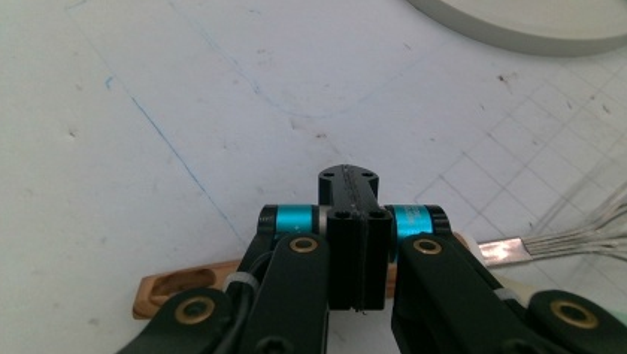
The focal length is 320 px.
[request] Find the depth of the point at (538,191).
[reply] Its depth is about 15.5 cm.
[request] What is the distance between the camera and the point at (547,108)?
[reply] Depth: 17.8 cm.
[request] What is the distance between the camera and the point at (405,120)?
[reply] About 16.9 cm from the camera.
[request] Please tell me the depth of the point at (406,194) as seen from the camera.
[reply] It's 15.0 cm away.
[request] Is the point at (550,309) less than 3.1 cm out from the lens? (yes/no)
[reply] No.
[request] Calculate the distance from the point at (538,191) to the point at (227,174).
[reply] That's roughly 14.8 cm.
